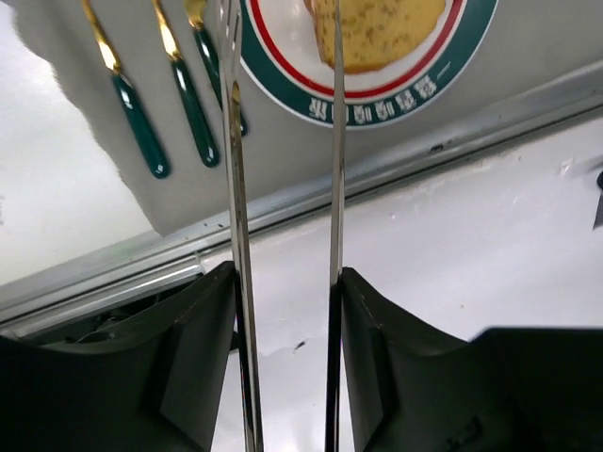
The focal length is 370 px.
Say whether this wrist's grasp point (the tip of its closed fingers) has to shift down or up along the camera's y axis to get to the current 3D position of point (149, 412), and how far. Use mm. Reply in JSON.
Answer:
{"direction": "down", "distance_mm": 17}

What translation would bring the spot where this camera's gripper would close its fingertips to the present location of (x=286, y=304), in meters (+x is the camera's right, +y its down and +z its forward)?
(-0.009, 0.063, 0.243)

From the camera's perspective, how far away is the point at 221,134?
296 millimetres

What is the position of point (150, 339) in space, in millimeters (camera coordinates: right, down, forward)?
(-29, 21, 71)

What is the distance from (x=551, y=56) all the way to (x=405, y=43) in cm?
15.7

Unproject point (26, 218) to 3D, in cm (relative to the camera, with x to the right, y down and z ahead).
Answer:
(-23.4, -0.9, 31.2)

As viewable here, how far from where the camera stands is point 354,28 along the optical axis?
23.3 cm

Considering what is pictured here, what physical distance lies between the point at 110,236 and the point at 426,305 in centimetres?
33.7

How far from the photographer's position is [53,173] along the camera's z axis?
0.976 feet

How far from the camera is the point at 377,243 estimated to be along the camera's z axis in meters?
0.372

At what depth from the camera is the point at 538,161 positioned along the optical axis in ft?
1.160

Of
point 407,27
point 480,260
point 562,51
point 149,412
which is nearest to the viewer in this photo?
point 149,412

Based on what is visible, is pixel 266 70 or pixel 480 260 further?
pixel 480 260

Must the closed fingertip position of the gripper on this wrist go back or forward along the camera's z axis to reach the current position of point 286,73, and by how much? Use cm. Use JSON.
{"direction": "forward", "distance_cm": 12.4}

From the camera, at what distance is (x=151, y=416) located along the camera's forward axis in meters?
0.067

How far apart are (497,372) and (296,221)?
316 mm

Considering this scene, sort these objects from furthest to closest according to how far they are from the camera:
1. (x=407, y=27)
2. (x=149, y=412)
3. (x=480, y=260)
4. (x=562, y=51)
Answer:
1. (x=480, y=260)
2. (x=562, y=51)
3. (x=407, y=27)
4. (x=149, y=412)

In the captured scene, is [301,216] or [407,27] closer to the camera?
[407,27]

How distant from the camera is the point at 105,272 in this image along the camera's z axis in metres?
0.347

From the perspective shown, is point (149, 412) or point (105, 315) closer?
point (149, 412)

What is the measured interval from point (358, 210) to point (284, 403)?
10.83 inches

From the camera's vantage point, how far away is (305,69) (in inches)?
10.89

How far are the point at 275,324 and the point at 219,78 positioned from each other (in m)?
0.253

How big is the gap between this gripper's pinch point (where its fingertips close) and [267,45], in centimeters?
18.8

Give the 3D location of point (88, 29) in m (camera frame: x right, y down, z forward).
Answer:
(-0.146, -0.136, 0.250)

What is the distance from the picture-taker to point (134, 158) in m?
0.293

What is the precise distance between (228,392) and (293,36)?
383 millimetres
